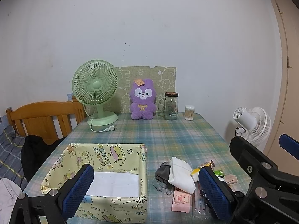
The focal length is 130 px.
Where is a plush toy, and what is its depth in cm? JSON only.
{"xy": [143, 100], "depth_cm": 65.5}
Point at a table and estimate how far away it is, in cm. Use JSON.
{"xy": [165, 133], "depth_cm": 55.3}
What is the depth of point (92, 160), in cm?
30.8
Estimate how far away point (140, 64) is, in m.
0.663
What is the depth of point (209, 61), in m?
0.646
